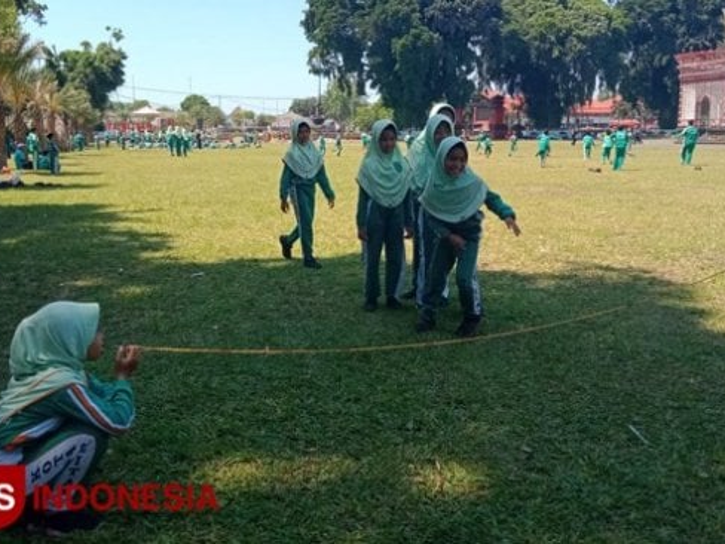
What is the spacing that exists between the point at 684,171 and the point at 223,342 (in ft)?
67.1

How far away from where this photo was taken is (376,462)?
3.53 metres

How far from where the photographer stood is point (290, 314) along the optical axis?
6153 millimetres

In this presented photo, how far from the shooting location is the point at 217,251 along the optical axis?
9074 mm

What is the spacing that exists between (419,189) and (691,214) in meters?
7.63

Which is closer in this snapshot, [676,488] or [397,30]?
[676,488]

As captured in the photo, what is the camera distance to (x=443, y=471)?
11.3ft

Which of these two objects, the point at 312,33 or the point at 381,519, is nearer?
the point at 381,519

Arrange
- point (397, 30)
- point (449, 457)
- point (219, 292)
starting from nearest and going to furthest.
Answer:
point (449, 457) < point (219, 292) < point (397, 30)

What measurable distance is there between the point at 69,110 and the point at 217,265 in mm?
38288

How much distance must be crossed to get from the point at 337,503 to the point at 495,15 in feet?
214

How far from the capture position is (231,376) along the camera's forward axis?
4.69 m

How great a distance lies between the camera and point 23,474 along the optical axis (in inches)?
111

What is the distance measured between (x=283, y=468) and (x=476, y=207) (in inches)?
102

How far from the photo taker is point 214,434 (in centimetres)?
384

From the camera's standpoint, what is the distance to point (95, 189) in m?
17.4

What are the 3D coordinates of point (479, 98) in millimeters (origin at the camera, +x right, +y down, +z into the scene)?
(10850, -16098, 71115)

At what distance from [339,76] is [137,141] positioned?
18.5 m

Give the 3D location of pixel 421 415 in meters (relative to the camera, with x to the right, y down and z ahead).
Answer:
(0.31, 0.77, 4.09)

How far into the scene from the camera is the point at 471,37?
209ft

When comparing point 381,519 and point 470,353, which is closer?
point 381,519

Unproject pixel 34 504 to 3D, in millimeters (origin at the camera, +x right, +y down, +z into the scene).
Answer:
(-1235, 876, 2893)

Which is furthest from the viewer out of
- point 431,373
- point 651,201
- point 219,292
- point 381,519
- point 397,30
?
point 397,30
